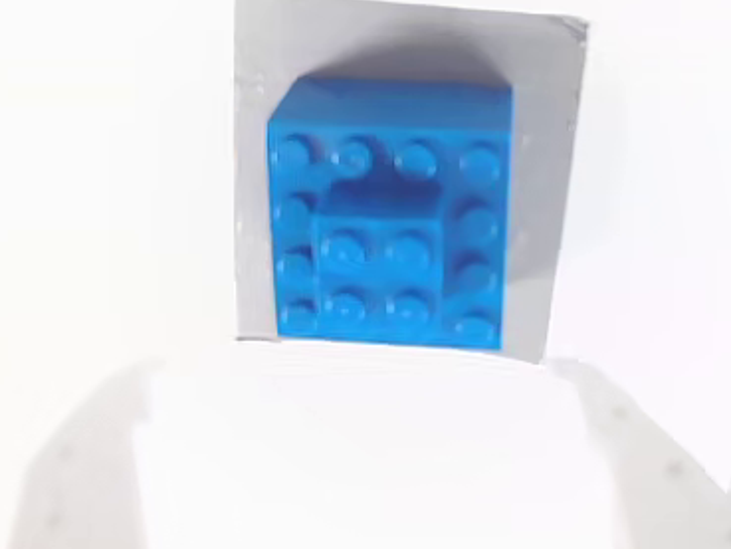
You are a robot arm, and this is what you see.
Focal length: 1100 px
The spot at pixel [20, 294] vs the blue brick at pixel [393, 213], which is nearer the lens?
Answer:
the blue brick at pixel [393, 213]
Straight-line distance, the spot at pixel [62, 141] to the blue brick at pixel [393, 213]? Report lengths in m.
Answer:
about 0.064 m
Is the separation between the spot at pixel [365, 18] and the camera under 0.2 m?
Answer:
yes
Which one is closer up, the spot at pixel [670, 22] or the spot at pixel [189, 280]?
Answer:
the spot at pixel [670, 22]
In terms of depth, which comes first from the camera: the spot at pixel [62, 141] or the spot at pixel [462, 157]?
Answer:
the spot at pixel [462, 157]
From where this photo was taken, how far away is the spot at pixel [82, 272]? Report lengths in m.
Answer:
about 0.181 m
